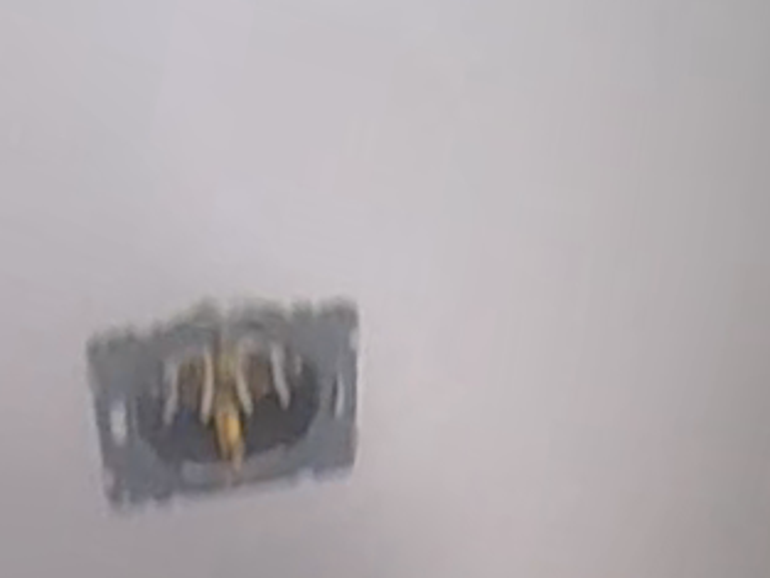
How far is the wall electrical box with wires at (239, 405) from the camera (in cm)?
42.4
